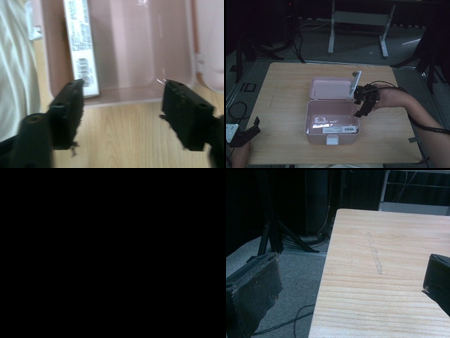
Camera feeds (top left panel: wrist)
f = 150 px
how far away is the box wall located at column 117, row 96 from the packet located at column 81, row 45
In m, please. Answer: Looks like 0.115 m.
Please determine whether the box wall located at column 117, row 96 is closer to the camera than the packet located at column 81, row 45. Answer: No
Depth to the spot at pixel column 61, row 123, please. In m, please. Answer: I'd say 0.072 m.
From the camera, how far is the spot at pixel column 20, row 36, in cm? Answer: Its depth is about 27.8 cm.
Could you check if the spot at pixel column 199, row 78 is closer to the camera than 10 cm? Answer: No
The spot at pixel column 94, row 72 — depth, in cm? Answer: 20.0 cm from the camera.
